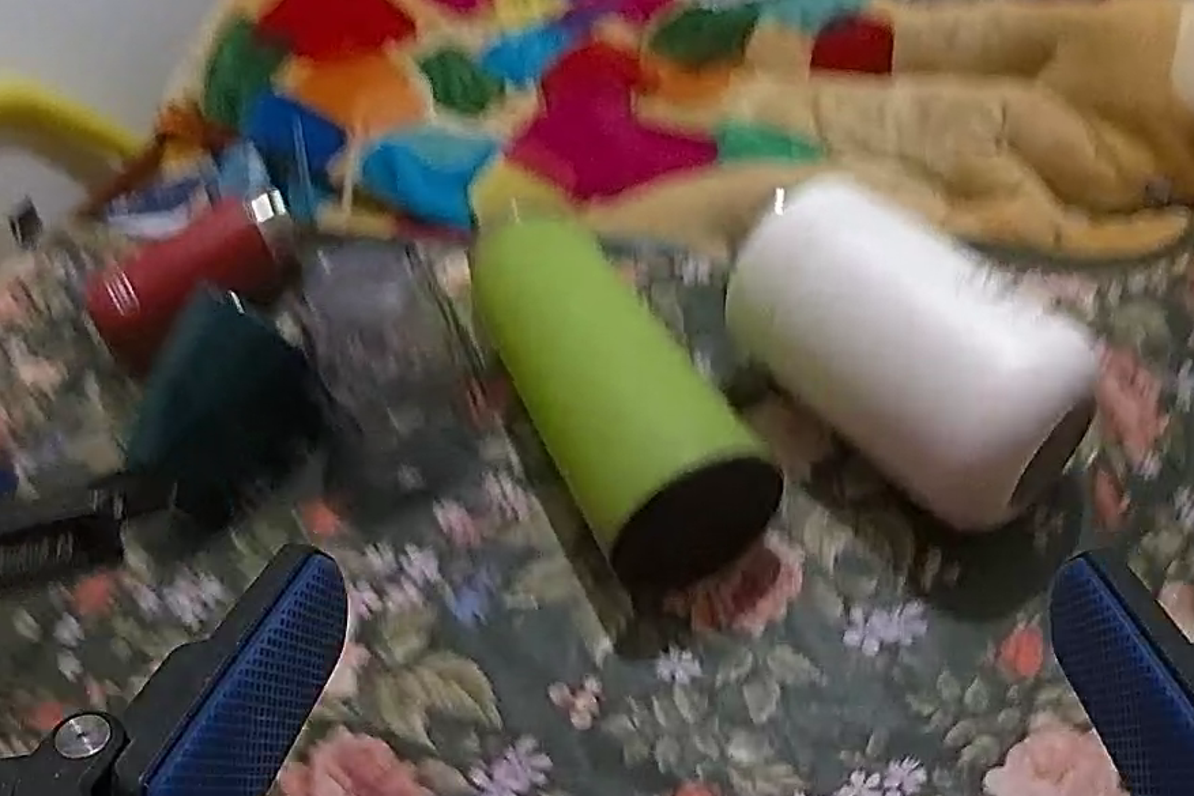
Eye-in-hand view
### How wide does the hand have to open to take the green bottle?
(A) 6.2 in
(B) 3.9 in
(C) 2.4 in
(C)

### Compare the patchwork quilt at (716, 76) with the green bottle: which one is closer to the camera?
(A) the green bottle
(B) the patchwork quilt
(A)

